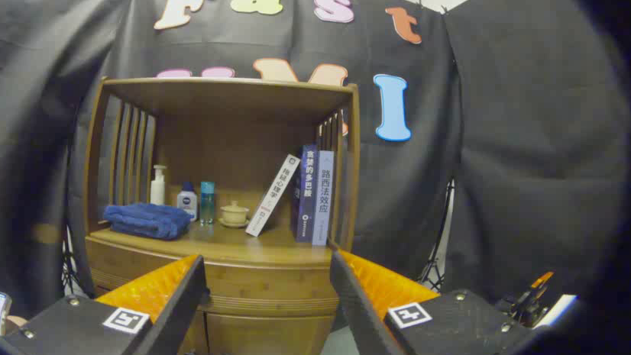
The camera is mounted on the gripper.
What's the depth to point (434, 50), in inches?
39.1 in
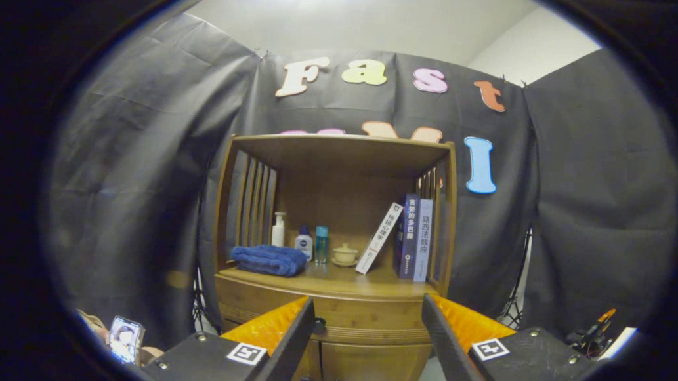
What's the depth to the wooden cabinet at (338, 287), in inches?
17.6 in
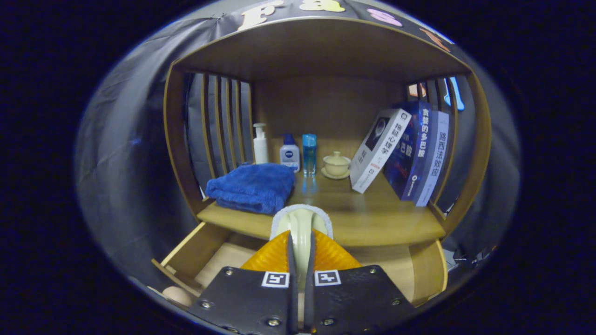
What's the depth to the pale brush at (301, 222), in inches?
5.5 in
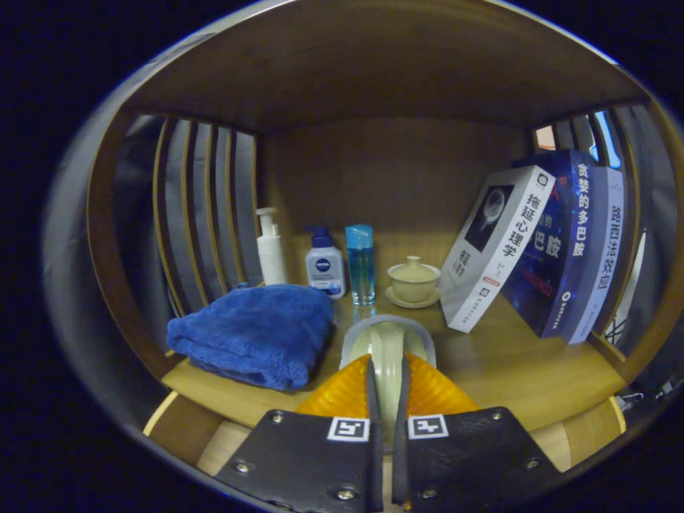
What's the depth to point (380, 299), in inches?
15.1 in
